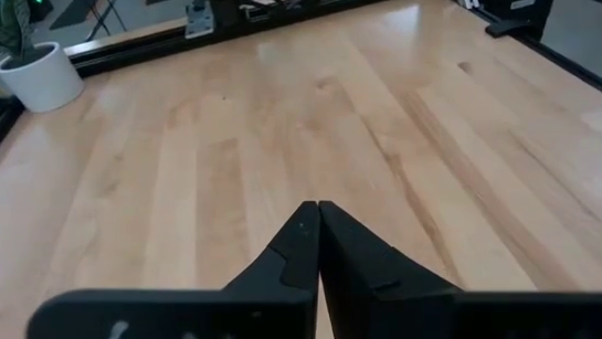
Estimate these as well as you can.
camera-nearest of point [140, 106] and point [536, 116]: point [536, 116]
distant one of point [155, 168], point [158, 77]: point [158, 77]
range point [588, 253] to point [161, 2]: 3939 millimetres
point [574, 104] distance from lens: 369 millimetres
point [140, 106] to point [158, 77] dist: 85 millimetres
